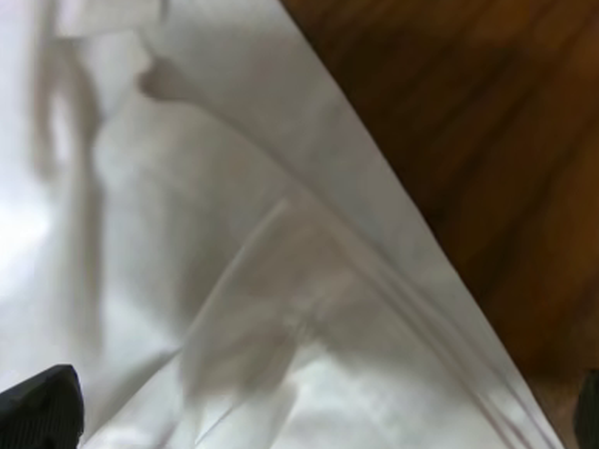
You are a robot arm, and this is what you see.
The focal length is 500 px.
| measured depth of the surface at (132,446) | 146 millimeters. |
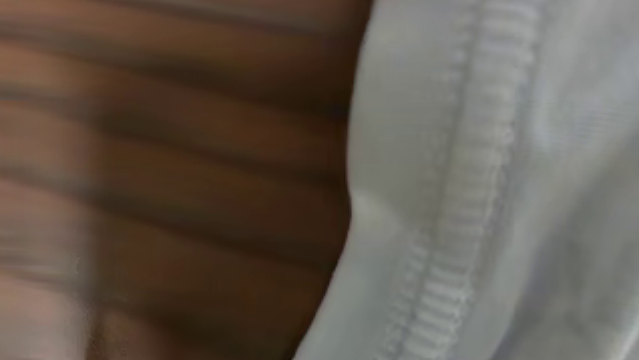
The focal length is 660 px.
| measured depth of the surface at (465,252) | 95 millimeters. |
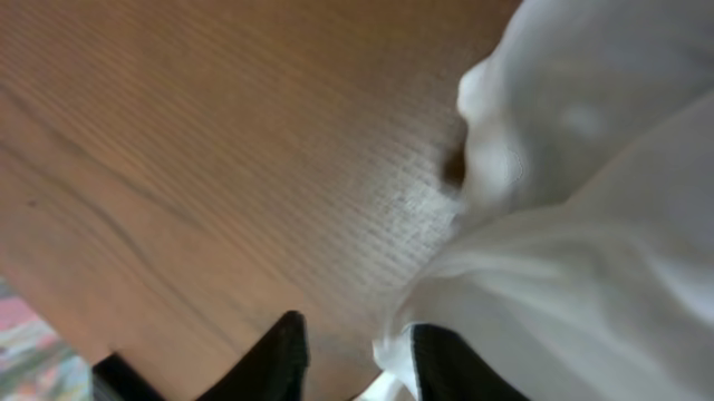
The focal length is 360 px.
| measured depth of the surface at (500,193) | 122 millimeters. |
